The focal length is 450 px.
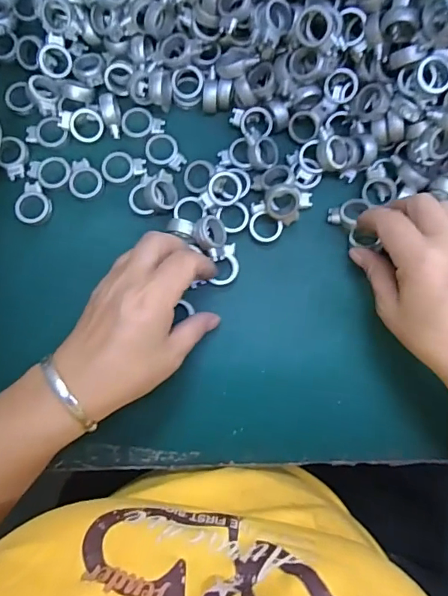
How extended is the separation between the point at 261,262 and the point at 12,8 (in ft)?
0.967

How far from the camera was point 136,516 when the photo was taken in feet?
0.820

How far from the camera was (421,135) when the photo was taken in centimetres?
32.1

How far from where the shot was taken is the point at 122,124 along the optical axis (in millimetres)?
356

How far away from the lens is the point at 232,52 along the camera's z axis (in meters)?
0.341

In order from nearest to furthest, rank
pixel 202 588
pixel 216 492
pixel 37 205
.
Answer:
pixel 202 588 → pixel 216 492 → pixel 37 205

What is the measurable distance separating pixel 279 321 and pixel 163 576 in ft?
0.592

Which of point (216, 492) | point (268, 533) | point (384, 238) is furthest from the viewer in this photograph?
point (216, 492)

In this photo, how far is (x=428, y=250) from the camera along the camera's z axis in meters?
0.264

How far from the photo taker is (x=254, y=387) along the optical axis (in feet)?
1.136

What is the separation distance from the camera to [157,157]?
1.169ft

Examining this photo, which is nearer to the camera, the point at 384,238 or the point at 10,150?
the point at 384,238

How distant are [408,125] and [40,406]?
323mm

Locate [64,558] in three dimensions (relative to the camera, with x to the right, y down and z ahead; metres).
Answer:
(-0.072, 0.117, 0.220)

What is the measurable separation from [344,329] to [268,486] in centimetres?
12.5

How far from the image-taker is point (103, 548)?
22.8 centimetres

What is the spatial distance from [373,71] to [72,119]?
0.234 meters

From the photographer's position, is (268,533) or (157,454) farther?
(157,454)

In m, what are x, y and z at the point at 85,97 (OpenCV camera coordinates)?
(-0.111, -0.163, 0.353)

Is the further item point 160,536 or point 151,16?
point 151,16

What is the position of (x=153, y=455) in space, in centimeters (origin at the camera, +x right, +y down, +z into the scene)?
(-5.1, 11.3, 34.5)

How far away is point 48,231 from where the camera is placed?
36.2 centimetres

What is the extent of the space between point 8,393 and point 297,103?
0.947ft
